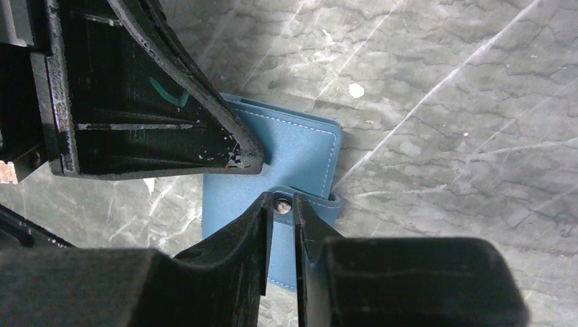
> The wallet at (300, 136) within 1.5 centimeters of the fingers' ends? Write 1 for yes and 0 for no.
0
